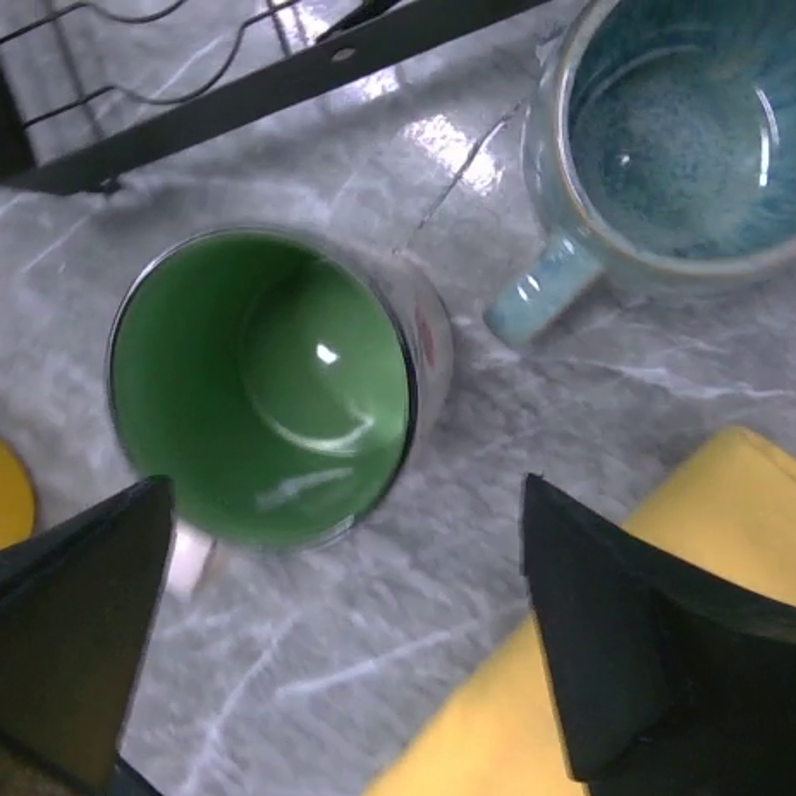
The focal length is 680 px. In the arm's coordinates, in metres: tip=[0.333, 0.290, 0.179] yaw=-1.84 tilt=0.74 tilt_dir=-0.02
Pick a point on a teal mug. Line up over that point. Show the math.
Teal mug: pixel (707, 145)
Spot straight below the gripper: (389, 443)
Error right in the image ≈ 0.102 m
Error up in the image ≈ 0.099 m
Image right, in the arm's axes = (cos(yaw), sin(yaw)) = (cos(-1.84), sin(-1.84)) = (-0.266, -0.964)
Image up, in the arm's axes = (-sin(yaw), cos(yaw)) = (0.964, -0.266)
Move = error right × image right + error up × image up = 0.102 × (-0.266, -0.964) + 0.099 × (0.964, -0.266) = (0.068, -0.125) m
Target = tip + move = (0.333, 0.290) + (0.068, -0.125) = (0.401, 0.165) m
Distance to move = √(0.068² + (-0.125)²) = 0.142 m
Lined up before the move (within 0.02 m)? 0.142 ≥ 0.02, so no
